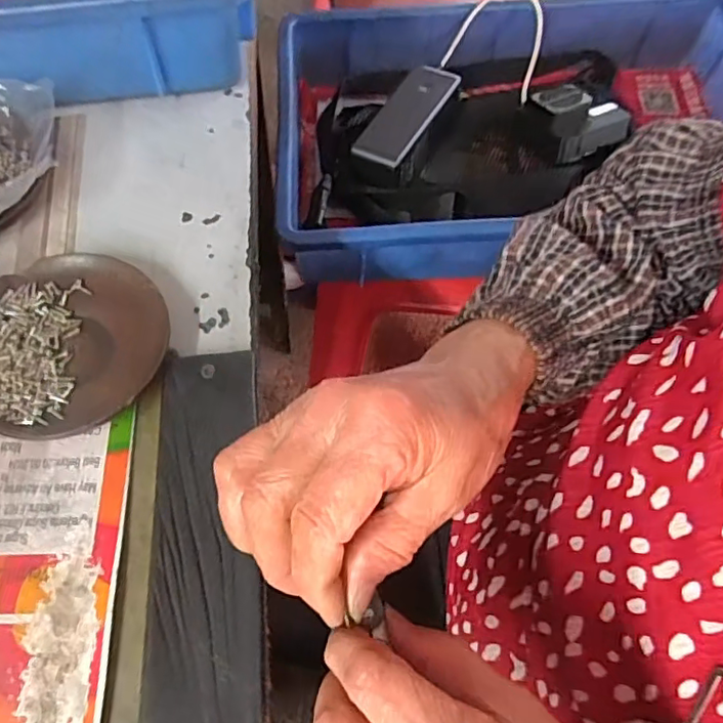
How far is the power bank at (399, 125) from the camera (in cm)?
55.3
